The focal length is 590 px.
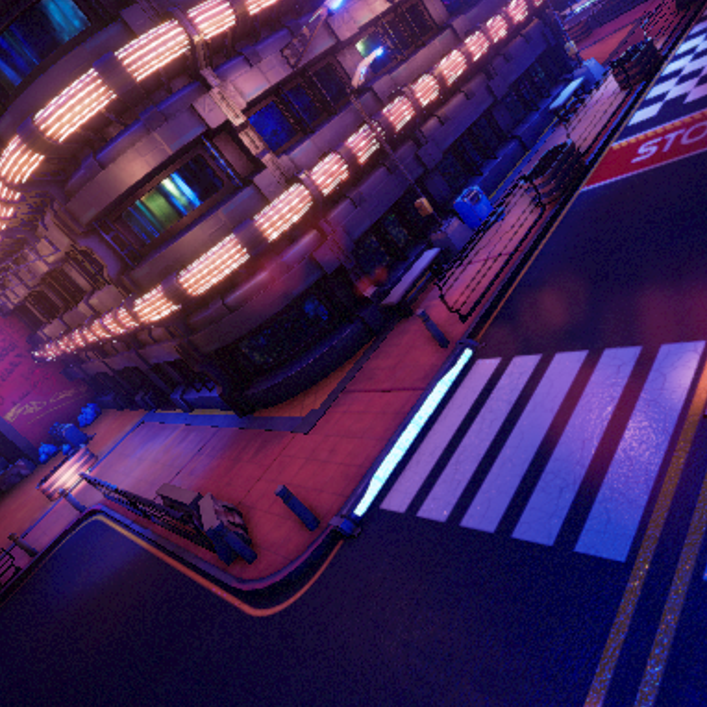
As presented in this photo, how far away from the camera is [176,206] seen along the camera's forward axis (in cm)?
1565

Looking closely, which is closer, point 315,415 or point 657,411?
point 657,411

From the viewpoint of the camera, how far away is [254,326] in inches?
643

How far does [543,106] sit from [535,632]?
832 inches

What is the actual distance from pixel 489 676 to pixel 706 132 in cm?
1349

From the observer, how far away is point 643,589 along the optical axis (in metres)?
6.58

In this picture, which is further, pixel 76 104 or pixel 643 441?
pixel 76 104

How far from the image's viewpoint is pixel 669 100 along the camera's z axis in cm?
1685

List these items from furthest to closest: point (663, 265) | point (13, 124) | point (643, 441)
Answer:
point (13, 124) → point (663, 265) → point (643, 441)

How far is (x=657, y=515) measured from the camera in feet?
23.3

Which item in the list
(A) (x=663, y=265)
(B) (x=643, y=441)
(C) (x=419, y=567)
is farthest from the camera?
(A) (x=663, y=265)

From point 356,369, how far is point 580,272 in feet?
20.8

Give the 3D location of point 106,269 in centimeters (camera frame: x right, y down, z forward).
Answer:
(-675, -243, 1689)

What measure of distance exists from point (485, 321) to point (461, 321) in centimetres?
57

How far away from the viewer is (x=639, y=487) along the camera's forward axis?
7.55 m

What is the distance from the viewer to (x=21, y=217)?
1874 cm

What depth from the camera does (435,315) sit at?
15.3m

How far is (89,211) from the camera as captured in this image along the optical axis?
1552cm

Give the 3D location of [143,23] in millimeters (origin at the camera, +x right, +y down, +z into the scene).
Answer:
(-4891, -7799, 13623)

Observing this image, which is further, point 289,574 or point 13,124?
point 13,124

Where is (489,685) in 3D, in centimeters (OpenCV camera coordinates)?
(158, 371, 704)

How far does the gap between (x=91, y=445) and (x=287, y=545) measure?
68.6ft

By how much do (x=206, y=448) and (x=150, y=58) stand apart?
36.1 feet
